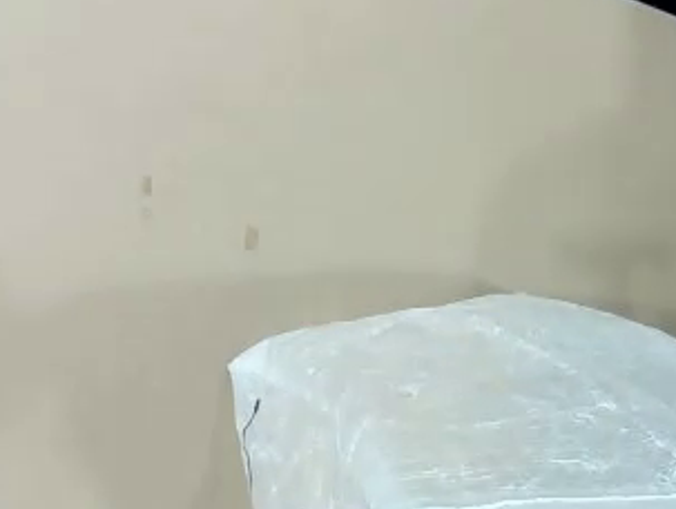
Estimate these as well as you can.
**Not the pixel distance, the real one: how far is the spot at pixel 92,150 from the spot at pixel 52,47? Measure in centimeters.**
~4.2cm

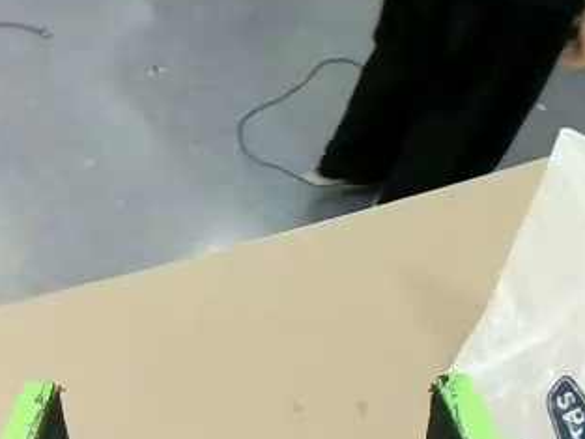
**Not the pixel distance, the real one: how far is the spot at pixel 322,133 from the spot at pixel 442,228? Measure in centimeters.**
~118.4cm

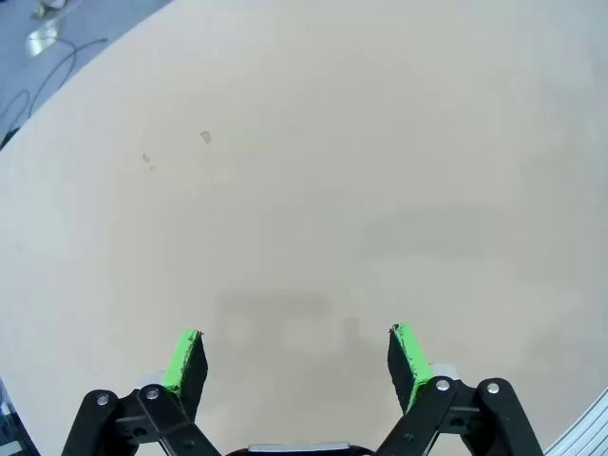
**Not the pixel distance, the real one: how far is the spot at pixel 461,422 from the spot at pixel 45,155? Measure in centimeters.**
~42.4cm

